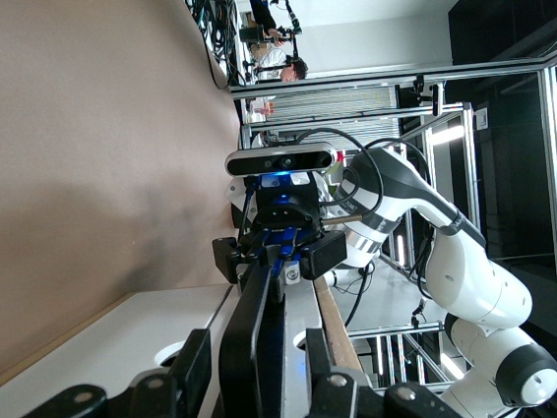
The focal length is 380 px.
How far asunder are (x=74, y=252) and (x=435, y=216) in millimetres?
471

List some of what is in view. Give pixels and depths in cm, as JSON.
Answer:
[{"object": "bar", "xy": [264, 300], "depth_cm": 17.8}]

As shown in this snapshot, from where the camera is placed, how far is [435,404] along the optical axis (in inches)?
4.06

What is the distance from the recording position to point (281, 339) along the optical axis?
21.0 cm

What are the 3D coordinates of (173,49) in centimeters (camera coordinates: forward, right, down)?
(68.6, -19.0, -28.9)

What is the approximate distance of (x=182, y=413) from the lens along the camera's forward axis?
12.1cm

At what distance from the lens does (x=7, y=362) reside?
237mm

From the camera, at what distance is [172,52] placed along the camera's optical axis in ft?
2.218

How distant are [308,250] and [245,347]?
0.603 feet

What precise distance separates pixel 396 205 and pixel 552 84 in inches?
47.07

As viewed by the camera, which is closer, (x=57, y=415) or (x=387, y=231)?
(x=57, y=415)

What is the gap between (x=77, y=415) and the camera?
0.331 feet

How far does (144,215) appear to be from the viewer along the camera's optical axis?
1.570 ft

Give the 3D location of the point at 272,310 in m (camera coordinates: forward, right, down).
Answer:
(0.255, -0.004, 0.067)

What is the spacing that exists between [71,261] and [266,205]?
178 mm

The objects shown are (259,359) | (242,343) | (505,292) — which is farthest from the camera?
(505,292)

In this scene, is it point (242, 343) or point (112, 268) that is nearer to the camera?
point (242, 343)

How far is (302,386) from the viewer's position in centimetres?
17.5
